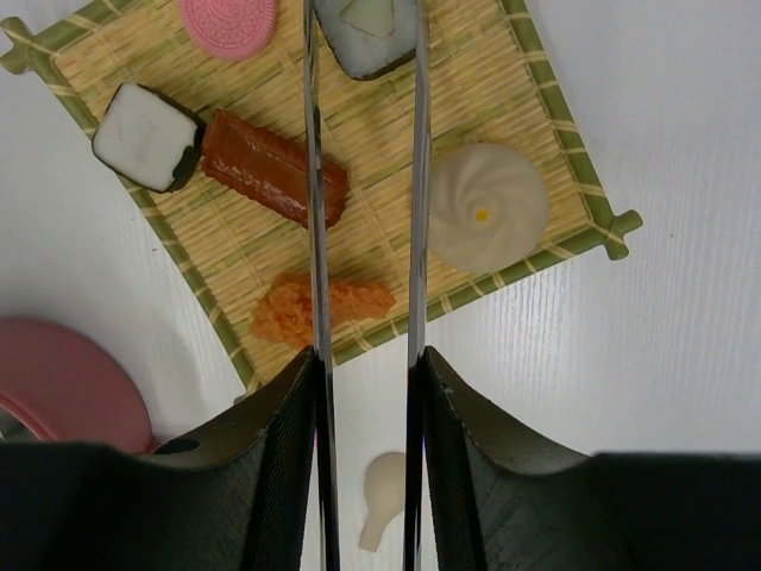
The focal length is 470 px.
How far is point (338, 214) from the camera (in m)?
0.232
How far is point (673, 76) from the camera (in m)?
0.215
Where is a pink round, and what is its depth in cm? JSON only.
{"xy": [231, 30], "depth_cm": 21.2}
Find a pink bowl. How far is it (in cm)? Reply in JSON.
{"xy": [64, 387], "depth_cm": 24.3}
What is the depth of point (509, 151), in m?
0.204
